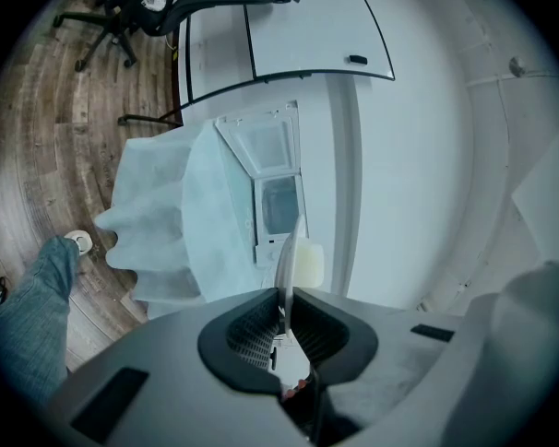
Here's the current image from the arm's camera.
* **point [386, 217] depth (from camera):** 104 cm
* **point [371, 160] depth (from camera):** 86 cm
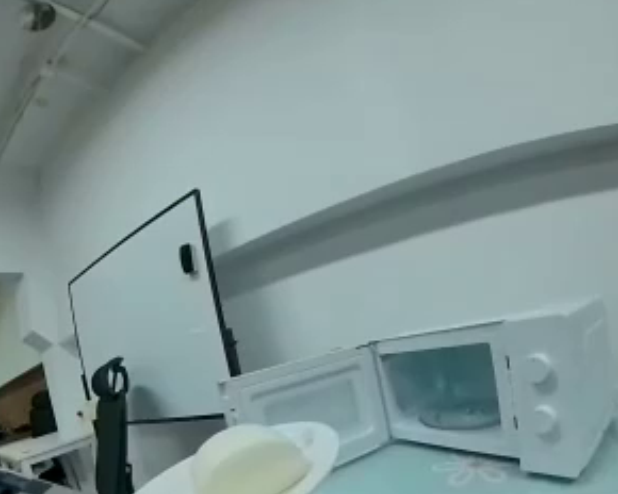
* **point [476, 446] depth (from camera):** 48 cm
* **point [533, 141] depth (from camera):** 93 cm
